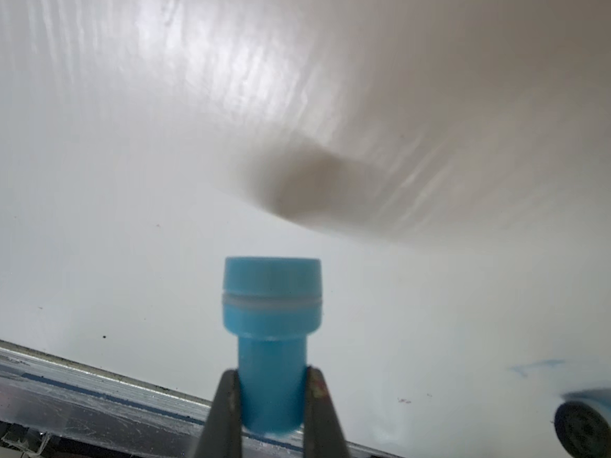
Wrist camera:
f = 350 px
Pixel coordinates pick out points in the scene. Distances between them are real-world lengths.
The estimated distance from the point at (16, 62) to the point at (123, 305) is 11.7 centimetres.
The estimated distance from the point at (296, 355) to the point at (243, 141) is 5.7 centimetres.
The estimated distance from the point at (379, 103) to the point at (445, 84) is 1.3 centimetres.
